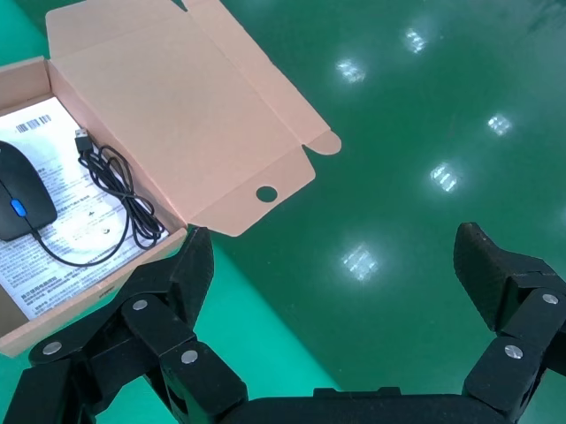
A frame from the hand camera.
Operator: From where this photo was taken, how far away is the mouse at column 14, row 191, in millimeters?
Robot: 378
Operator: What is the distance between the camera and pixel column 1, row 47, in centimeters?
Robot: 47.3
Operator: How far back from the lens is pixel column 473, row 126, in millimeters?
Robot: 597
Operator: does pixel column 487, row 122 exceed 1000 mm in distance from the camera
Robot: No
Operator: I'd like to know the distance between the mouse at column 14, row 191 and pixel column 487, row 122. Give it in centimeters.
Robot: 64.1
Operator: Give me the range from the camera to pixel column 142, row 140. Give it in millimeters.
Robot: 421
